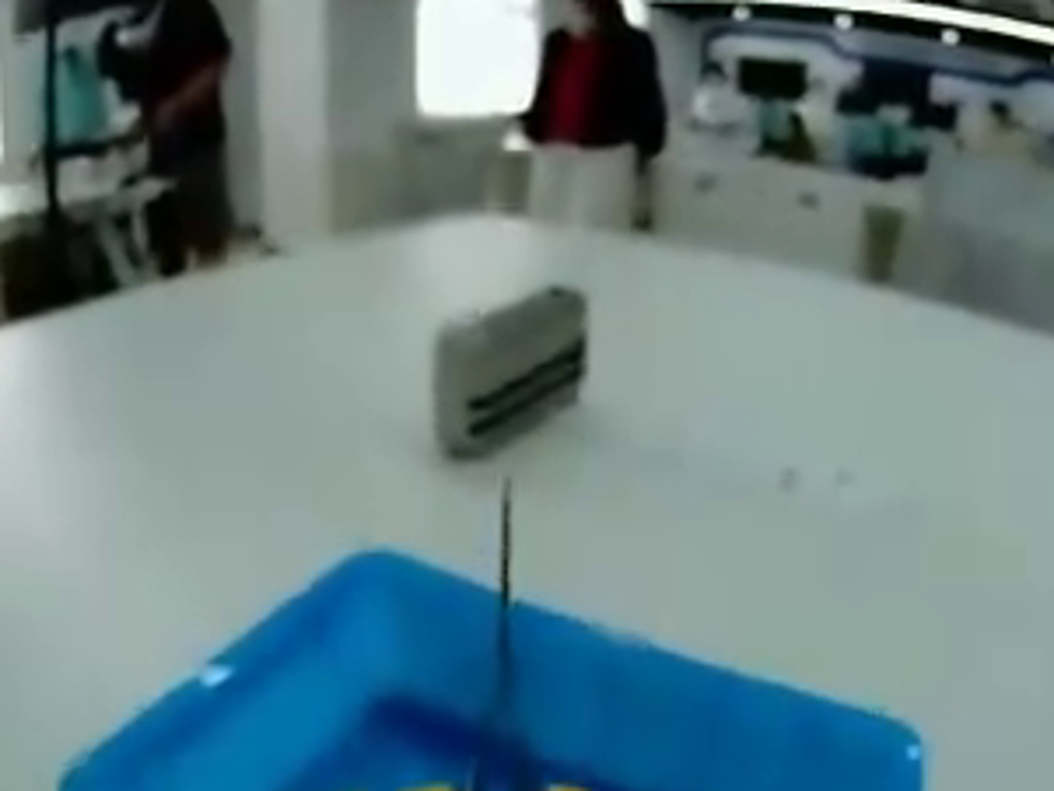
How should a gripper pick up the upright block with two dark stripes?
Grip it gently across its narrow thickness.
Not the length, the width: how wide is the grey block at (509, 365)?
0.070 meters
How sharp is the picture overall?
It is blurry and low in detail, especially in the background.
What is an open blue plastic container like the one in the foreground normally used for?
It is normally used for holding or carrying loose items.
